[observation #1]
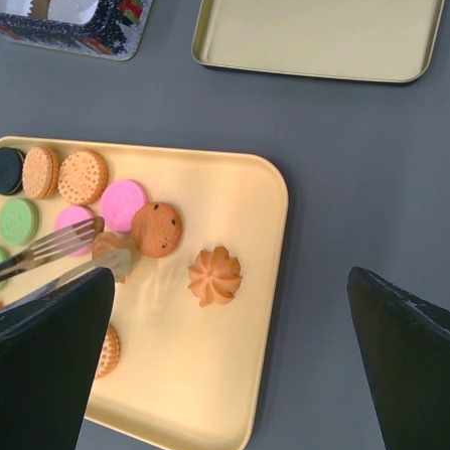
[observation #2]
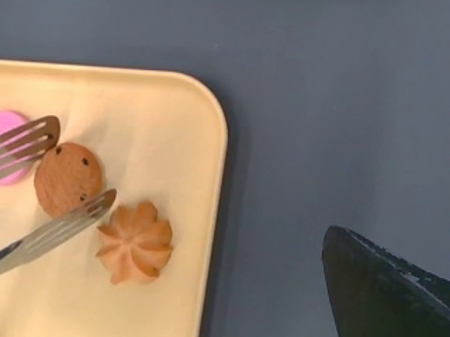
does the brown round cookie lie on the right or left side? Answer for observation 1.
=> left
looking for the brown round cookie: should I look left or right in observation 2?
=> left
